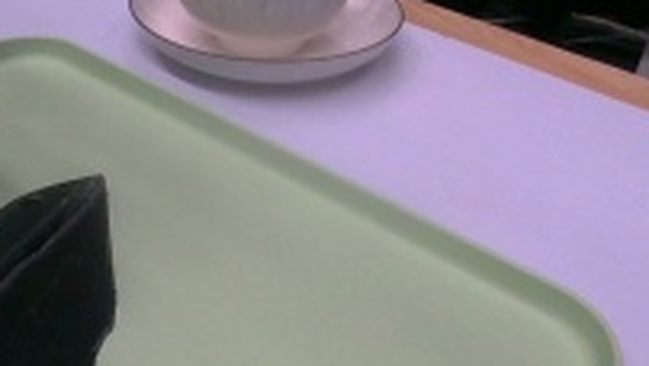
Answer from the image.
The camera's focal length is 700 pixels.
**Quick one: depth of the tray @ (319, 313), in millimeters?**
The camera is 281 mm from the tray @ (319, 313).

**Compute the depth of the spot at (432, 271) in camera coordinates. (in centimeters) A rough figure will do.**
Its depth is about 31 cm.

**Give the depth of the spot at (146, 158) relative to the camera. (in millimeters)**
354 mm or so.

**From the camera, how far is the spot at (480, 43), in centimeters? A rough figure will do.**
It's about 56 cm away.

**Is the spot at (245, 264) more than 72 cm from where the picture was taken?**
Nope.

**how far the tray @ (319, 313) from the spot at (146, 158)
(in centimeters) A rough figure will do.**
I'd say 13 cm.

